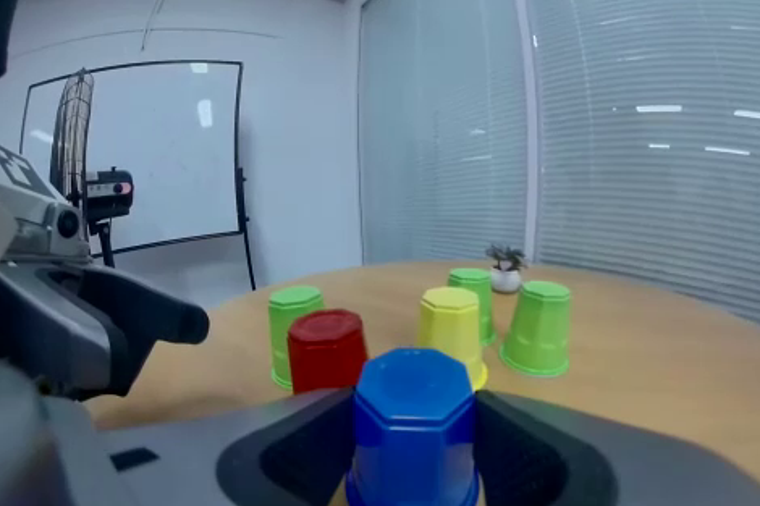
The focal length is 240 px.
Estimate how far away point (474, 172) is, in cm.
86.1
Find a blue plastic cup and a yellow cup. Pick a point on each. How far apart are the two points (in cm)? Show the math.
Blue plastic cup: at (411, 482), depth ≈ 8.3 cm
Yellow cup: at (448, 330), depth ≈ 18.1 cm
Difference across the image ≈ 5.0 cm
Depth difference = 18.1 - 8.3 = 9.8 cm
Straight-line distance = √(difference across the image² + depth difference²) = √(5.0² + 9.8²) = 11.0 cm
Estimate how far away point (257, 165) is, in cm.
123.8
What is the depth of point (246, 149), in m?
1.182
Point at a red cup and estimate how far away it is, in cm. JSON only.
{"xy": [325, 341], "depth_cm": 12.9}
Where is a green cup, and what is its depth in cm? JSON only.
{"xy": [534, 346], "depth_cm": 20.6}
